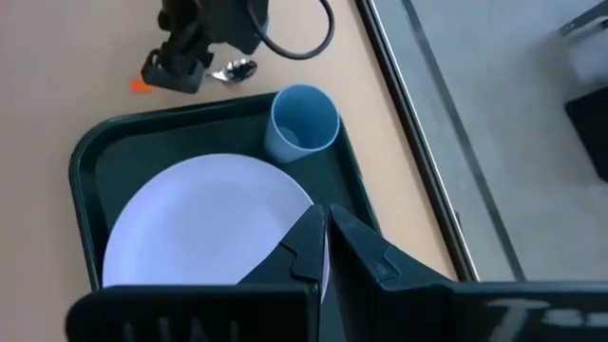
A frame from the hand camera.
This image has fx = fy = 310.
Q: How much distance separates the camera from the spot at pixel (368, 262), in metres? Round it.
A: 0.07 metres.
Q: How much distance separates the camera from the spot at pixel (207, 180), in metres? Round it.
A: 0.37 metres.
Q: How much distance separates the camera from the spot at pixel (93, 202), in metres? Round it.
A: 0.34 metres.
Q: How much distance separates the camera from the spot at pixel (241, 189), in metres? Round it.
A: 0.39 metres.
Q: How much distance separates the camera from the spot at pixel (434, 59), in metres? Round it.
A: 1.82 metres.
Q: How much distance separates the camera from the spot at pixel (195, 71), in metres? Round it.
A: 0.33 metres.
